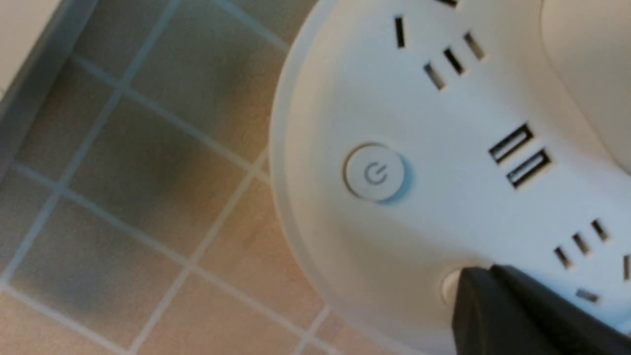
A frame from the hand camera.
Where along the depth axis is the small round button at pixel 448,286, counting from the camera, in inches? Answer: Close to 4.8in.
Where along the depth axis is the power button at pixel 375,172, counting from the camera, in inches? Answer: Close to 4.4in.
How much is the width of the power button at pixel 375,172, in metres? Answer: Approximately 0.015m.
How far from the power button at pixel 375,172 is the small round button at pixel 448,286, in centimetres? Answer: Looks like 3.8cm.
